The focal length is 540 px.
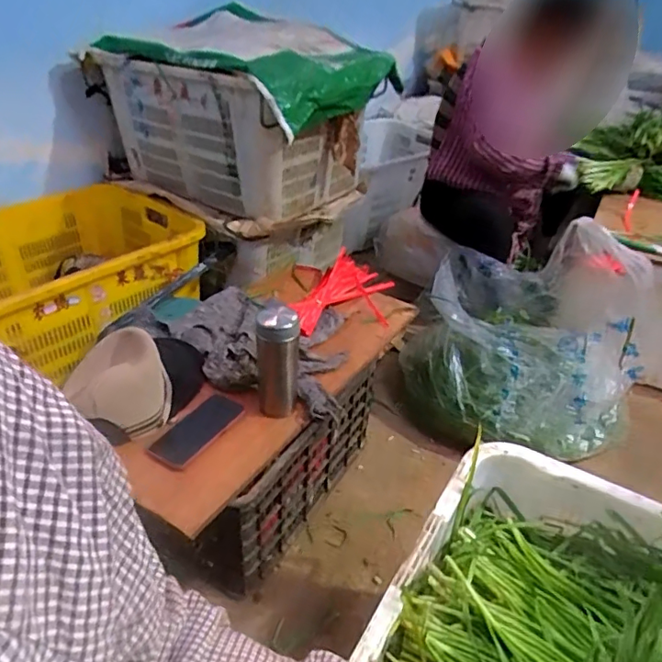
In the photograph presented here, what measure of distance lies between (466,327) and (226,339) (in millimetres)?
596

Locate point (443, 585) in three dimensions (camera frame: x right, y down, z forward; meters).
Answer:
(0.128, 0.289, 0.610)

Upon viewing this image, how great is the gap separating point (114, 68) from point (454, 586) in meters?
1.447

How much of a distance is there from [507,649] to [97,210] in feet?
5.028

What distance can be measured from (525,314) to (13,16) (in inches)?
66.09

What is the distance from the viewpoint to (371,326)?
122.7 cm

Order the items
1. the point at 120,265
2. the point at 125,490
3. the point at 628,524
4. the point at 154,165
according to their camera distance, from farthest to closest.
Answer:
the point at 154,165, the point at 120,265, the point at 628,524, the point at 125,490

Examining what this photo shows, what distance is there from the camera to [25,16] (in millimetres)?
1511

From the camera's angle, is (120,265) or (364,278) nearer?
(120,265)

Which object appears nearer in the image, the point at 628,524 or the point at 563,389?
the point at 628,524

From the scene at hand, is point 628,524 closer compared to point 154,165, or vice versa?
point 628,524

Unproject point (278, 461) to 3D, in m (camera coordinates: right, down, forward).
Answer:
(-0.085, 0.212, 0.872)

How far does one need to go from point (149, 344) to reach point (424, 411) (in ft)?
2.429

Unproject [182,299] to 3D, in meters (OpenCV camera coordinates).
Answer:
(-0.371, -0.078, 1.338)

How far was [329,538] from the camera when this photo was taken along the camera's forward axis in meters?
1.083

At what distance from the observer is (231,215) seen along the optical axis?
1.442m

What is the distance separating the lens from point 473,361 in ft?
4.239

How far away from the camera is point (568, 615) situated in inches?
24.59

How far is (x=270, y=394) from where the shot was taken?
0.933 meters

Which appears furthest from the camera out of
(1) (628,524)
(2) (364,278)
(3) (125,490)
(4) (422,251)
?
(4) (422,251)

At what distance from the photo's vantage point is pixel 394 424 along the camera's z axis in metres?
1.395

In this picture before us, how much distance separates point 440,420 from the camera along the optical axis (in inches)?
52.83

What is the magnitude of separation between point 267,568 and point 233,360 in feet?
1.317
